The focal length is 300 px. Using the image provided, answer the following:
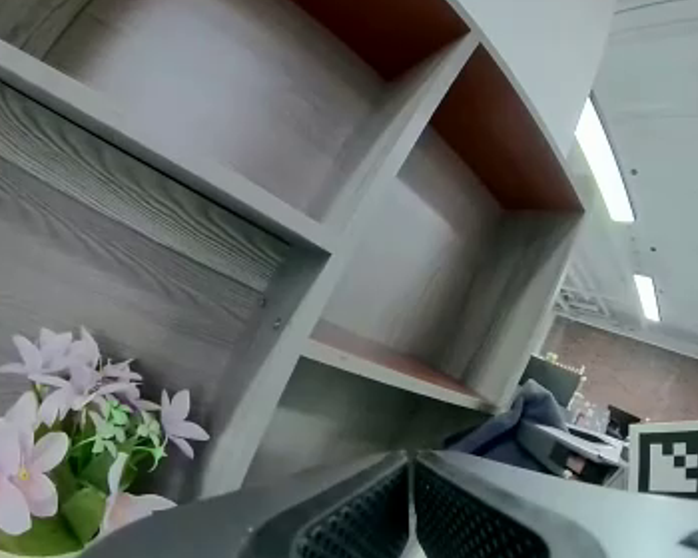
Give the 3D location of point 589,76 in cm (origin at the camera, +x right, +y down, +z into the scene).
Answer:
(50.3, -47.3, 47.5)

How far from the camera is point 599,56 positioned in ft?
1.587

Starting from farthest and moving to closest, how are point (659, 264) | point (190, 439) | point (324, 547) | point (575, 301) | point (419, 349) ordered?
point (575, 301) → point (659, 264) → point (419, 349) → point (190, 439) → point (324, 547)

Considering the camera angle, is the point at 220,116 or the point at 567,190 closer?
the point at 220,116

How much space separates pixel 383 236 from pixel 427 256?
0.070 metres

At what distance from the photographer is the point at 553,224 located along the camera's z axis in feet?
1.100

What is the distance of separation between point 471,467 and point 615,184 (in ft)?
7.190

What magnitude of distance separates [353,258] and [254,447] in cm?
21.6

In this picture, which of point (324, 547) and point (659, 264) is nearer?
point (324, 547)

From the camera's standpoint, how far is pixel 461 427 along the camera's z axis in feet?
1.040

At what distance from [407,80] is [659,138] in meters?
2.299

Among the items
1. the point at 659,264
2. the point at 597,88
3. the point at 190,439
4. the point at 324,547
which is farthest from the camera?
the point at 659,264

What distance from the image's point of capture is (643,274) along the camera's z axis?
2.434m

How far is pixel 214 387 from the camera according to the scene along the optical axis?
290 mm

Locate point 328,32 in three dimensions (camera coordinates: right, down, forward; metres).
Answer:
(-0.032, -0.257, 0.276)

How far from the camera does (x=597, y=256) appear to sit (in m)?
2.764

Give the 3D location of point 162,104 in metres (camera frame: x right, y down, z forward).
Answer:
(-0.168, -0.153, 0.237)

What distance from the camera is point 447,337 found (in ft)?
1.325

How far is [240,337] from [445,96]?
32.3 cm

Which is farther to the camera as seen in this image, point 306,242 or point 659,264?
point 659,264

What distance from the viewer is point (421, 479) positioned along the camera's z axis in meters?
0.089

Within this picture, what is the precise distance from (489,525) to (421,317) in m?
0.336

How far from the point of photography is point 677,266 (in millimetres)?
1965
